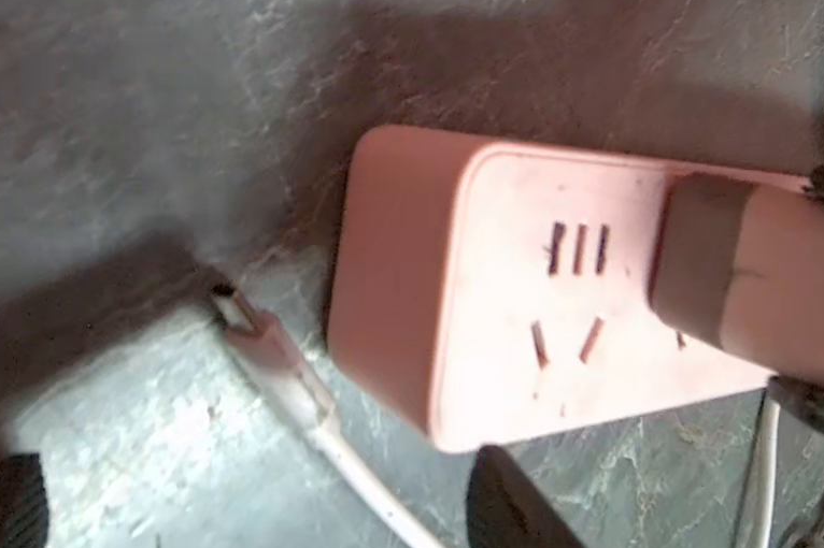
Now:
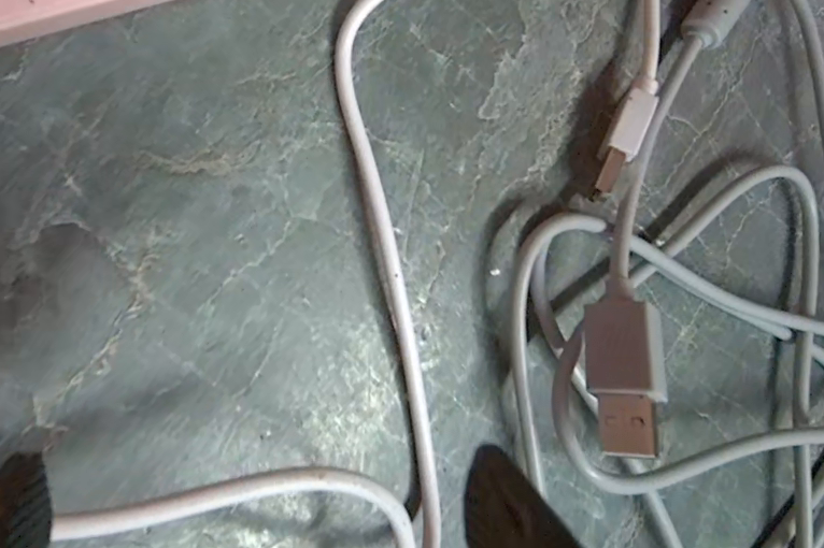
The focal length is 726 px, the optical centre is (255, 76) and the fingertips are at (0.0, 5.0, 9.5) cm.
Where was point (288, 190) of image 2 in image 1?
[718, 475]
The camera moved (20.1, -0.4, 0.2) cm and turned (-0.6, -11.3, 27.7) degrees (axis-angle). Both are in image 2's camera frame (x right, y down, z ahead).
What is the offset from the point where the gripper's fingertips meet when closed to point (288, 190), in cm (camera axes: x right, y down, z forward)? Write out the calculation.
Match in image 1: (718, 475)
Lens distortion: small
Without the rotation = (718, 475) rotated by (0.6, 11.3, -27.7) degrees = (1114, 194)
Shift in x = 1114 - 288 = 826 px
Pixels from centre = 1114 - 255 = 859 px
Depth = (focal length * move right - pixels from centre * move ahead) / shift = (726 * 20.1 - 859 * 0.2) / 826 = (14592.6 - 171.8) / 826 = 14420.8 / 826 = 17.5 cm
Right of the camera = (x - centre x) * depth / focal length = (288 - 255) * 17.5 / 726 = 0.8 cm
Down from the camera = (y - centre y) * depth / focal length = (190 - 76) * 17.5 / 726 = 2.7 cm
Offset = (right, down, depth) - fingertips = (0.8, 2.7, 17.5) - (0.0, 5.0, 9.5) = (0.8, -2.3, 8.0) cm
If I closed now, would that point be between the fingertips? no
